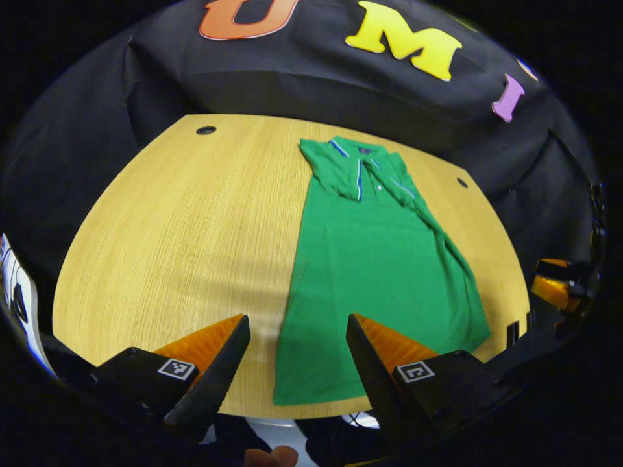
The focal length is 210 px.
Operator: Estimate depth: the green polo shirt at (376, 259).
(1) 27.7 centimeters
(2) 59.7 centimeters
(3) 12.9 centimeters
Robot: (1)
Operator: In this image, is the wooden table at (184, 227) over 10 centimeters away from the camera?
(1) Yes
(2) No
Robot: (1)
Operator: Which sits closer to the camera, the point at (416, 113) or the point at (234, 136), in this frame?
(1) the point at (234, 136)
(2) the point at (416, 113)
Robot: (1)
